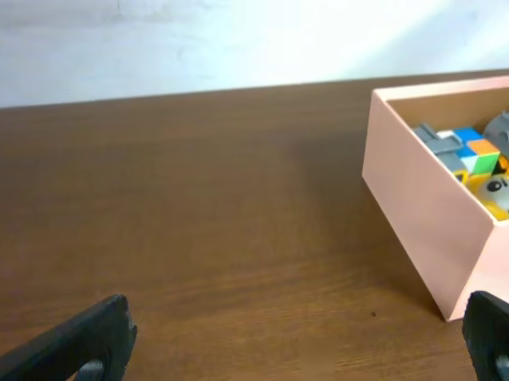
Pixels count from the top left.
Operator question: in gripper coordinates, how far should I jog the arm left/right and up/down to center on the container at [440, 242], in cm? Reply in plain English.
You'd move 10.3 cm right and 7.5 cm down.
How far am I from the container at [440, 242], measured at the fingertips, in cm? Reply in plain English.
18.9 cm away.
